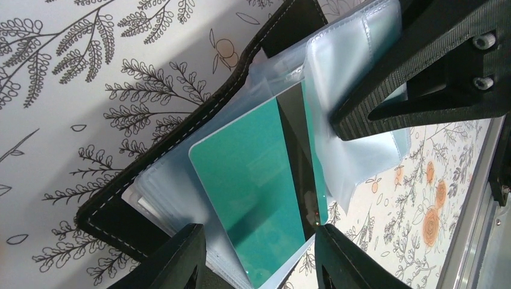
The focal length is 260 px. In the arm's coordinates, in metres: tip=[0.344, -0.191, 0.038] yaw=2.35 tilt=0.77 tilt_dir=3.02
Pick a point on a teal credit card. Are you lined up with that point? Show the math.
Teal credit card: pixel (254, 159)
Going straight down, the gripper lands at: (249, 232)
Gap right in the image ≈ -0.005 m
Gap up in the image ≈ 0.029 m
Image right, in the arm's axes = (cos(yaw), sin(yaw)) = (cos(2.35), sin(2.35)) = (-0.703, 0.711)
Image up, in the arm's axes = (-sin(yaw), cos(yaw)) = (-0.711, -0.703)
Move = gap right × image right + gap up × image up = -0.005 × (-0.703, 0.711) + 0.029 × (-0.711, -0.703) = (-0.017, -0.024) m
Goal = tip + move = (0.344, -0.191) + (-0.017, -0.024) = (0.327, -0.215) m
Distance to move = √((-0.017)² + (-0.024)²) = 0.029 m
Lined up (within 0.02 m)? 0.029 ≥ 0.02, so no
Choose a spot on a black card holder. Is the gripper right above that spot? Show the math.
Black card holder: pixel (109, 219)
Going straight down, the gripper lands at: (249, 232)
Gap right in the image ≈ -0.047 m
Gap up in the image ≈ 0.012 m
Image right, in the arm's axes = (cos(yaw), sin(yaw)) = (cos(2.35), sin(2.35)) = (-0.703, 0.711)
Image up, in the arm's axes = (-sin(yaw), cos(yaw)) = (-0.711, -0.703)
Move = gap right × image right + gap up × image up = -0.047 × (-0.703, 0.711) + 0.012 × (-0.711, -0.703) = (0.025, -0.042) m
Goal = tip + move = (0.344, -0.191) + (0.025, -0.042) = (0.369, -0.233) m
Distance to move = √(0.025² + (-0.042)²) = 0.049 m
Lined up (within 0.02 m)? 0.049 ≥ 0.02, so no
